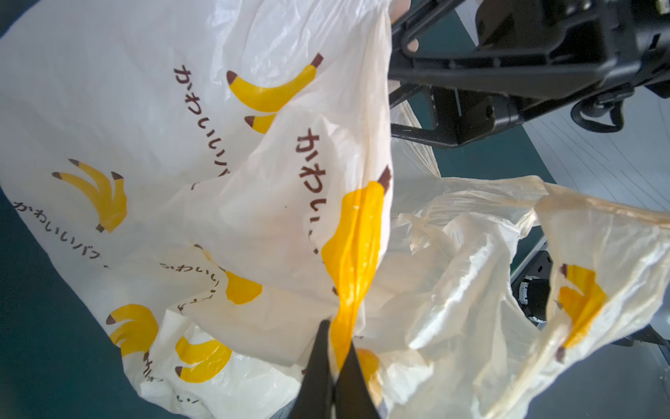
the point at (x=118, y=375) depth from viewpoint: 21 cm
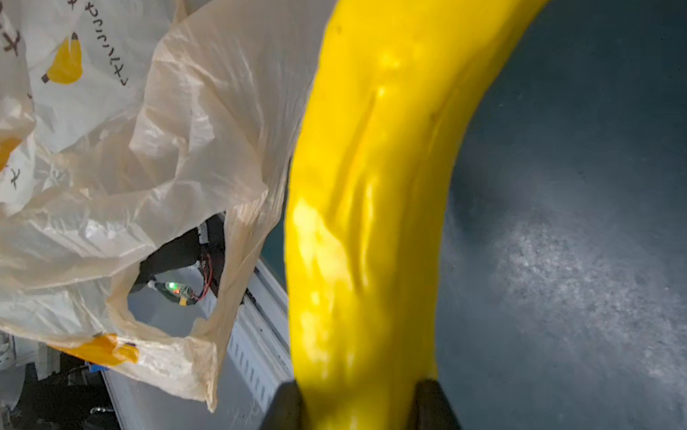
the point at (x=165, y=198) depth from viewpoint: 21 cm
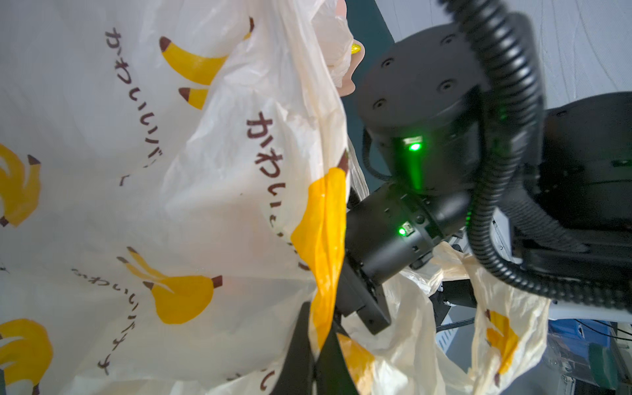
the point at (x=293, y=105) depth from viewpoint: 7 cm
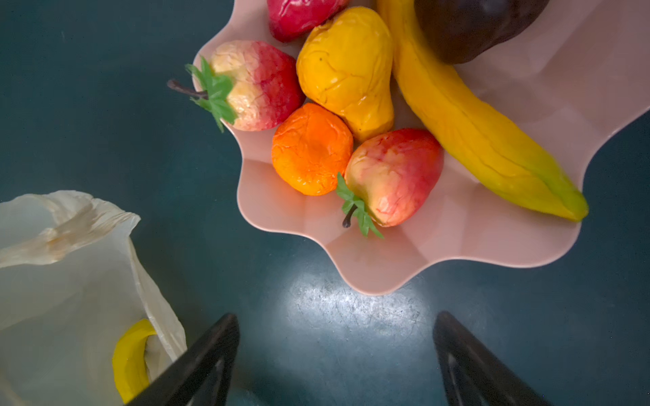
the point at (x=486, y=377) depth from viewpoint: 6 cm
